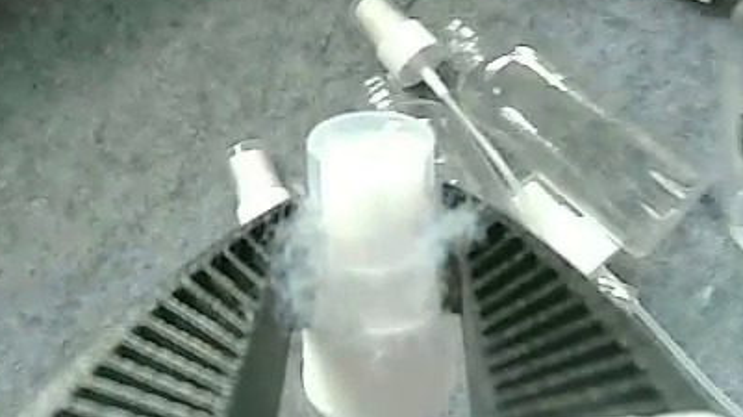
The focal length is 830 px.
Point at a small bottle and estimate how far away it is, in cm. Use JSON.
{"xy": [538, 113], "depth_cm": 33.3}
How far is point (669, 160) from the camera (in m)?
0.32
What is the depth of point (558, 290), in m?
0.10
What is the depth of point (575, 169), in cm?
32.2
